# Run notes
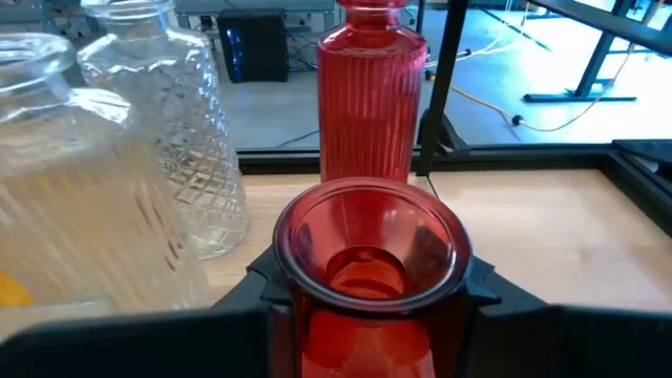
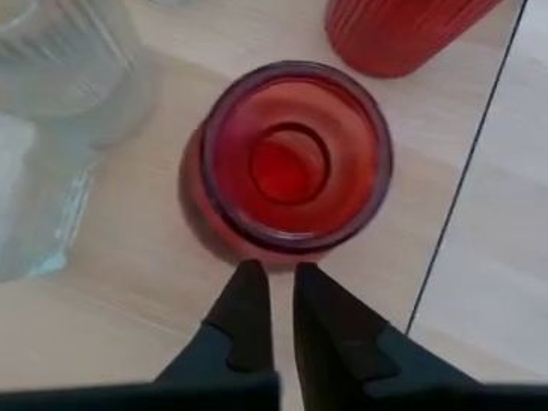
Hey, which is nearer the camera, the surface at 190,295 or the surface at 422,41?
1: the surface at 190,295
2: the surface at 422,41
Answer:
2
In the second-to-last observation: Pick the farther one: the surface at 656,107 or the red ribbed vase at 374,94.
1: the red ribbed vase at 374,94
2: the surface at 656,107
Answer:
2
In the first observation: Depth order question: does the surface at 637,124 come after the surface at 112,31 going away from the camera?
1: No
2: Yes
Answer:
2
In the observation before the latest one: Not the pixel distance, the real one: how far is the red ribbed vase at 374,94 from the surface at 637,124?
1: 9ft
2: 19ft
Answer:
1
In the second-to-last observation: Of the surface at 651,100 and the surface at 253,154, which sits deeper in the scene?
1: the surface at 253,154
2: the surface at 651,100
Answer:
2
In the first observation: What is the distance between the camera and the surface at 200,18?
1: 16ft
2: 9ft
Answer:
2
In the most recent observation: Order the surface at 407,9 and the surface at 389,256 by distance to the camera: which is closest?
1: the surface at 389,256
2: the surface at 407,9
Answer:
2
